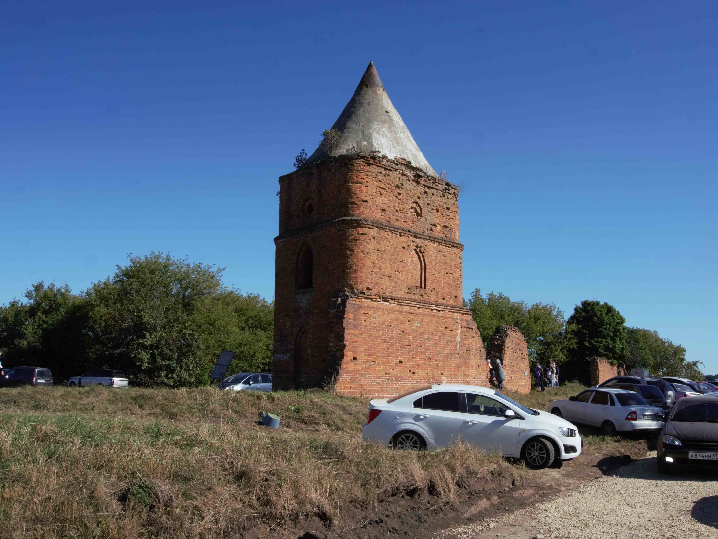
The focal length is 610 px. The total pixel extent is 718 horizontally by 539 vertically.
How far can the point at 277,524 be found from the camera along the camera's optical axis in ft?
22.0

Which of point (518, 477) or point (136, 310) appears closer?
point (518, 477)

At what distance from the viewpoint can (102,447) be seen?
764 centimetres

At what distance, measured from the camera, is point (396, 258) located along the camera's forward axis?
64.7ft

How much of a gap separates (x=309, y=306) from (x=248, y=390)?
3.20m

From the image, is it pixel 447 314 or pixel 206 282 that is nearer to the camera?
pixel 447 314

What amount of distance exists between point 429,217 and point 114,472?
15.5m

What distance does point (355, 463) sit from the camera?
8540mm

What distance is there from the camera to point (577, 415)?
16725mm

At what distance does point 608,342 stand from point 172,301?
136ft

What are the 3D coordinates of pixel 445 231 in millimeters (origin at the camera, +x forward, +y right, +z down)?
(21458, 3048, -1343)

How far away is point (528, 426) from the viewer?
10.8m

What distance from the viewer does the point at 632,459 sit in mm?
13332

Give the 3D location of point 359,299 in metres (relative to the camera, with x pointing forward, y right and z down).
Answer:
(18.56, 0.02, 0.90)

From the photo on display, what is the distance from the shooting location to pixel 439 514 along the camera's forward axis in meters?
7.90

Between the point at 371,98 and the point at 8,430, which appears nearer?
the point at 8,430

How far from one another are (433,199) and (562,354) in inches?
1650

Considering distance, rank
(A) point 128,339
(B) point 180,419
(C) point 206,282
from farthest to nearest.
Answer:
(C) point 206,282
(A) point 128,339
(B) point 180,419

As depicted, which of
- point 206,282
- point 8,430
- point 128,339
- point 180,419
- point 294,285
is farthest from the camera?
point 206,282

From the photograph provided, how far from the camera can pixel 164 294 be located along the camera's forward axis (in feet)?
133

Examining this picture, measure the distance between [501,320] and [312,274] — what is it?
130 feet

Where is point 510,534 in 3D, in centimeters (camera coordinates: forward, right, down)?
(721, 180, 314)

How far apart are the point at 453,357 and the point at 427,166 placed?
271 inches
